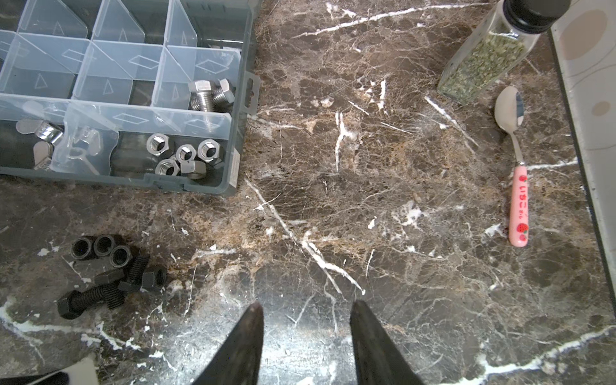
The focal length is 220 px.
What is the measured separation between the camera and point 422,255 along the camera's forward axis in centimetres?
23.5

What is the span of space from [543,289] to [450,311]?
4.11 inches

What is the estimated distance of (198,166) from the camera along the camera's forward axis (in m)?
0.225

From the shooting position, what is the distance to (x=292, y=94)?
270mm

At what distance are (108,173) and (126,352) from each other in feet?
0.572

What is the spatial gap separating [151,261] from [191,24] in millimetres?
258

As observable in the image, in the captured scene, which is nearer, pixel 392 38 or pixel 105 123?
pixel 105 123

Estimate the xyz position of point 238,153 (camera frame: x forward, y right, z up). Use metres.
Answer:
(0.228, -0.073, 0.036)

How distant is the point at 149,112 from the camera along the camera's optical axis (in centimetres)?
20.2

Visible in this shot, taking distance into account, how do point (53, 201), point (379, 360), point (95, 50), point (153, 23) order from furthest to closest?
point (153, 23) → point (53, 201) → point (95, 50) → point (379, 360)

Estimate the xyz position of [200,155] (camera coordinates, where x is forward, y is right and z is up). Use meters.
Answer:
(0.235, -0.117, 0.035)

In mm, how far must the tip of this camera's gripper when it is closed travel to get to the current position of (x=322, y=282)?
141

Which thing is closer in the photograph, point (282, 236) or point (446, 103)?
point (282, 236)

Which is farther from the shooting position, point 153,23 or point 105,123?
point 153,23

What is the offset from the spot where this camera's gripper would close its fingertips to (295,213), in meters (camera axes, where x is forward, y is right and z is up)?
(0.147, -0.013, 0.027)

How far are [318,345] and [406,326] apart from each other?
91 mm

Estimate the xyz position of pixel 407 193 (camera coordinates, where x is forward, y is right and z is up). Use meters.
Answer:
(0.248, 0.114, -0.004)

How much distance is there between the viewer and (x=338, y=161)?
25.4 centimetres

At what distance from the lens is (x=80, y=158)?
0.208 metres

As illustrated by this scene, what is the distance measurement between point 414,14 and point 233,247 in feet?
1.208

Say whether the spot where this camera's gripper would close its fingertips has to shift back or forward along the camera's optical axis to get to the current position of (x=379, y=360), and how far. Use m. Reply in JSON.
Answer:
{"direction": "back", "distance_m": 0.031}

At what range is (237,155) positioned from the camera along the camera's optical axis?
225 mm

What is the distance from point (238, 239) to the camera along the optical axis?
0.770ft

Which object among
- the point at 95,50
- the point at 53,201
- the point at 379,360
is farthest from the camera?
the point at 53,201

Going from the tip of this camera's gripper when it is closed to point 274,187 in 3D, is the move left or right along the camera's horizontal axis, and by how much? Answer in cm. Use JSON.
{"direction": "left", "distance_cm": 3.8}

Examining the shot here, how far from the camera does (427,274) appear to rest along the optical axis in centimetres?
23.2

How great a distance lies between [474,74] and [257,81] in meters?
0.231
